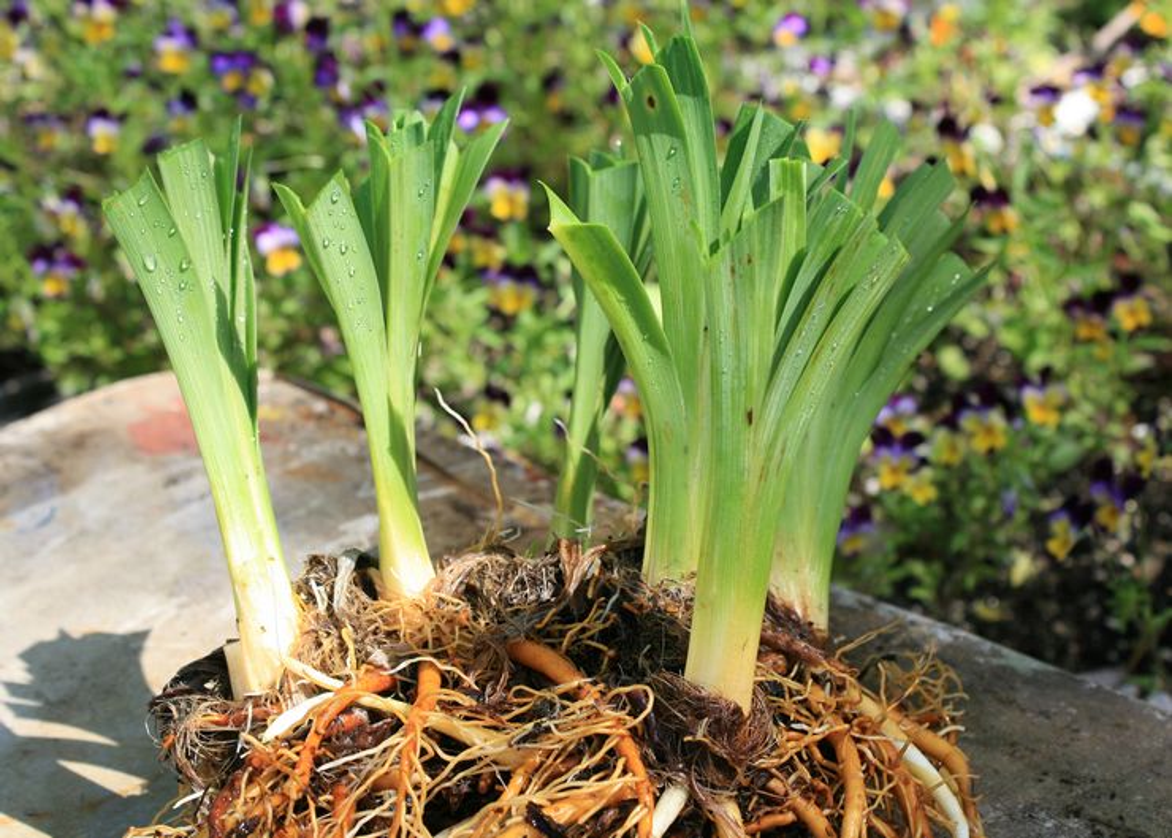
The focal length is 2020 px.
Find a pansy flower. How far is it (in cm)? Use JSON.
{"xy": [1111, 495], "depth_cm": 98.3}
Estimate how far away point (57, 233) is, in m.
1.343
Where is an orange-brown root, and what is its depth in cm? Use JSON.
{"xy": [414, 737], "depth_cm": 59.6}
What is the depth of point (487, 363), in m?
1.313
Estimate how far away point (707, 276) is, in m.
0.568
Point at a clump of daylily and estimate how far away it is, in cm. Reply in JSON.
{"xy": [751, 350], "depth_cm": 57.5}
